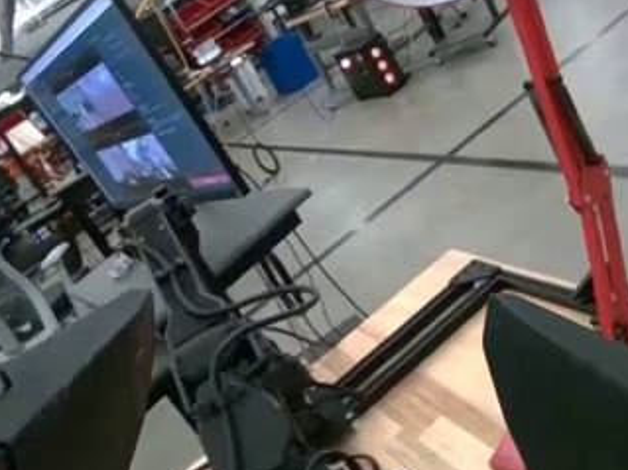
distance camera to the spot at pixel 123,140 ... 1326 mm
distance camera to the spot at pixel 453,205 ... 3311 mm
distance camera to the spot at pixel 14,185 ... 4526 mm
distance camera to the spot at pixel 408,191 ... 3749 mm
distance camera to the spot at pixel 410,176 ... 3900 mm
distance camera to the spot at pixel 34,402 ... 65 mm
